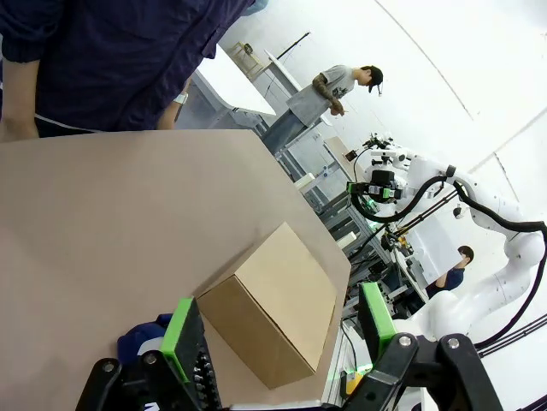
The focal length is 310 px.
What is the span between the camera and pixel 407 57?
327.7 centimetres

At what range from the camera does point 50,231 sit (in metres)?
0.29

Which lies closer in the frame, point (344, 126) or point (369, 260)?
point (369, 260)

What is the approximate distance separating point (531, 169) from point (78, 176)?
464.6cm

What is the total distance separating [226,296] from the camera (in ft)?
1.28

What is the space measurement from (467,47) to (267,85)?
266.2cm

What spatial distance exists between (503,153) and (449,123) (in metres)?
0.87

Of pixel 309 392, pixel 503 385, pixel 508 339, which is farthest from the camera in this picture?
pixel 508 339

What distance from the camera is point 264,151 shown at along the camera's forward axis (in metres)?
1.03

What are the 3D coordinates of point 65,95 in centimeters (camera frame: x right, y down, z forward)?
(-34.4, -18.8, 40.5)

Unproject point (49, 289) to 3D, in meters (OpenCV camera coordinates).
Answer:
(-0.228, 0.081, 0.249)

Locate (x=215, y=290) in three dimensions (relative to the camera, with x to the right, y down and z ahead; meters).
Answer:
(-0.077, 0.106, 0.394)

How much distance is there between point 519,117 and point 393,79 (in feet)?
5.84

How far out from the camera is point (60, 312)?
24.7cm

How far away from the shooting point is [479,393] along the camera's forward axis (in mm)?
64

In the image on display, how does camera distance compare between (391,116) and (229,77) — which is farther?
(391,116)

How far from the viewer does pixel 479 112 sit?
3168mm

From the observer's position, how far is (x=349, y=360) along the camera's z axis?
0.91 metres

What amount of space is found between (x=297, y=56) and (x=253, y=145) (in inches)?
130.06

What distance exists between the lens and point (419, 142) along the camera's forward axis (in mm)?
3564

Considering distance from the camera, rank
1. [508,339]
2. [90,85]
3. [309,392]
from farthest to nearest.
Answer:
[508,339], [309,392], [90,85]

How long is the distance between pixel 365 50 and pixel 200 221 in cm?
374.7

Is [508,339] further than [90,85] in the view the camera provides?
Yes
